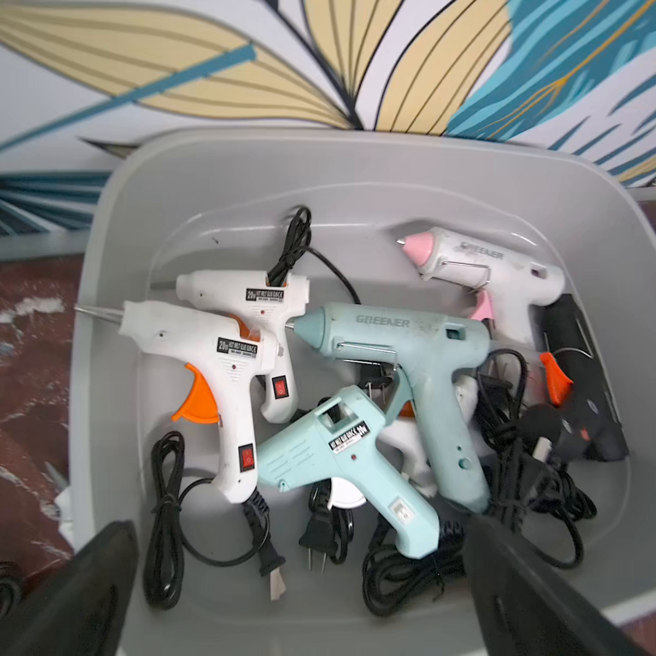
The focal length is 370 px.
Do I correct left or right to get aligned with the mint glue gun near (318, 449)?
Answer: Measured against the claw, the mint glue gun near (318, 449) lies right.
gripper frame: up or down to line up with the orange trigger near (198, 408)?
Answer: In the gripper's own frame, the vertical direction toward the orange trigger near (198, 408) is down.
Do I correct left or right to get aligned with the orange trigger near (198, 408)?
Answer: Measured against the claw, the orange trigger near (198, 408) lies left.
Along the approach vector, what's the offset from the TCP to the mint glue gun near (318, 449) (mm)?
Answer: Along where the gripper points, the separation between its tips and the mint glue gun near (318, 449) is 122 millimetres.
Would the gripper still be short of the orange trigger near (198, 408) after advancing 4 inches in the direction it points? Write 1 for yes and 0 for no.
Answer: 1
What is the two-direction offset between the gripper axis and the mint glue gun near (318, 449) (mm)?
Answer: The alignment correction needed for the mint glue gun near (318, 449) in gripper coordinates is 12 millimetres right and 92 millimetres down.
